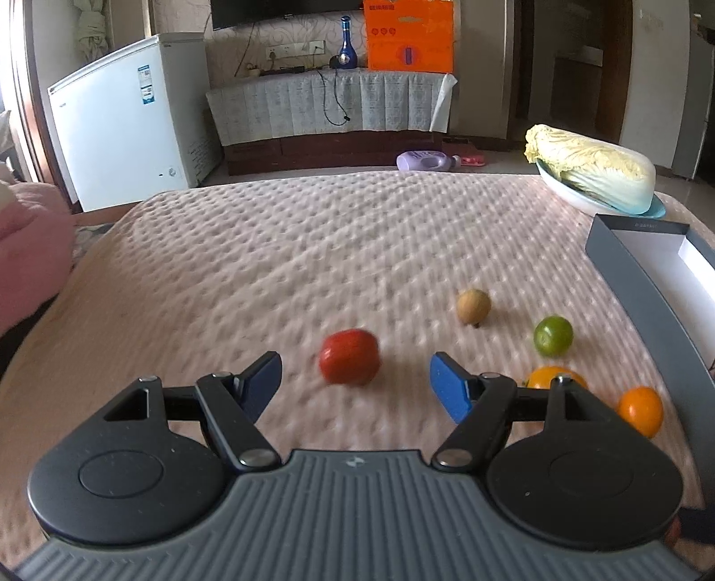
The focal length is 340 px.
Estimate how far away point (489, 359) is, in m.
0.195
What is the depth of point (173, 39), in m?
1.095
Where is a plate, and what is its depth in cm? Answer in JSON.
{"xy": [572, 197], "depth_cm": 32.0}
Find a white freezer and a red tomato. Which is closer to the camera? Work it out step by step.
White freezer: pixel (129, 135), depth ~ 125.8 cm
Red tomato: pixel (349, 356), depth ~ 17.5 cm
Depths: 17.5 < 125.8
Closer to the camera: red tomato
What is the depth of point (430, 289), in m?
0.248
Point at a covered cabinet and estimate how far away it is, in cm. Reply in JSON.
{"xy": [330, 104], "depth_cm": 143.9}
